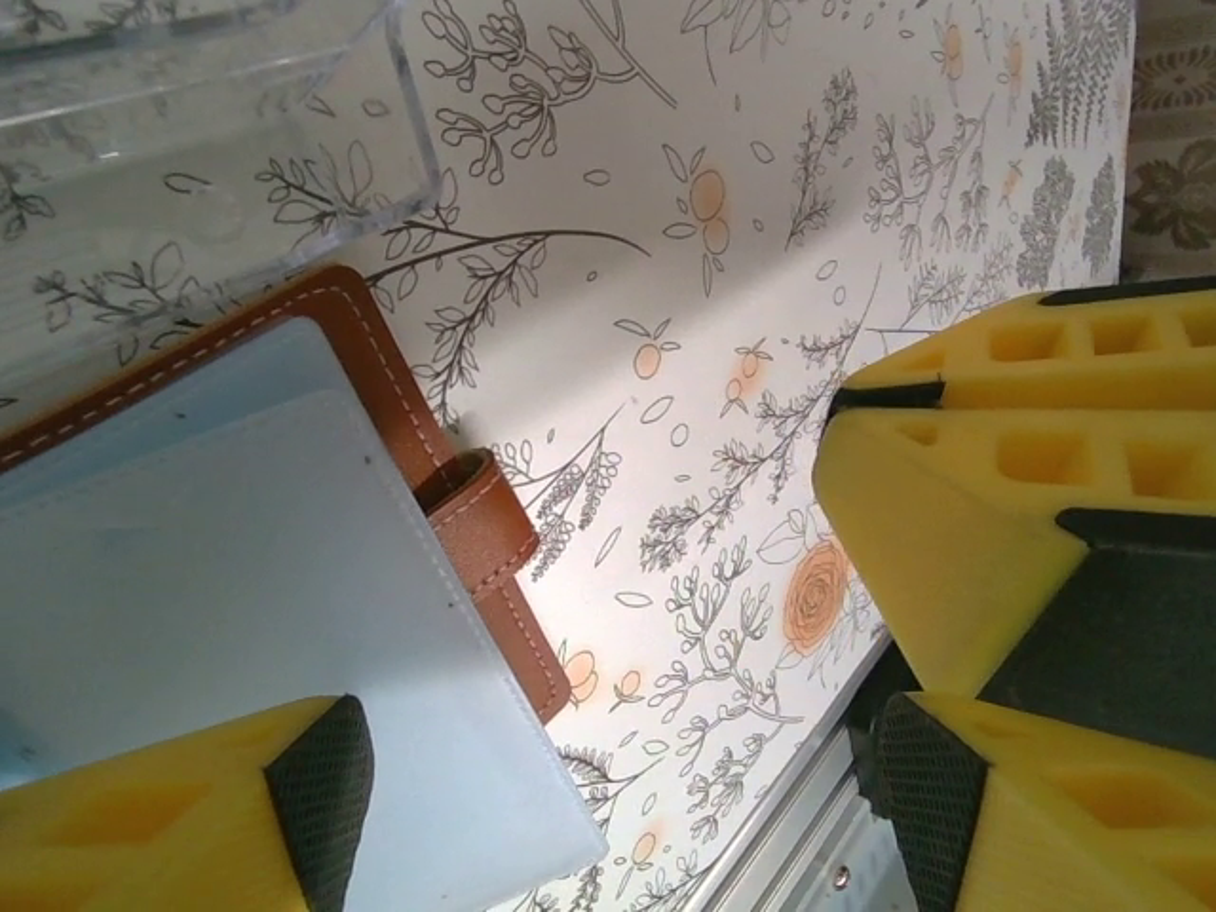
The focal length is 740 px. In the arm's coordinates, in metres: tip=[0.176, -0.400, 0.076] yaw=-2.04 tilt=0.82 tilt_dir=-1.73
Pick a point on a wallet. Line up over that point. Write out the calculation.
Wallet: pixel (470, 504)
Going straight down, the gripper lands at: (438, 623)
Gap right in the image ~ 0.010 m
Gap up in the image ~ 0.018 m
Image right, in the arm's axes = (cos(yaw), sin(yaw)) = (cos(-2.04), sin(-2.04)) = (-0.452, -0.892)
Image up, in the arm's axes = (-sin(yaw), cos(yaw)) = (0.892, -0.452)
Move = gap right * image right + gap up * image up = 0.010 * (-0.452, -0.892) + 0.018 * (0.892, -0.452) = (0.012, -0.017) m
New position = tip + move = (0.176, -0.400) + (0.012, -0.017) = (0.188, -0.417) m
Distance to move = sqrt(0.012**2 + (-0.017)**2) = 0.021 m
Lined up before moving (within 0.02 m)? 0.021 >= 0.02, so no
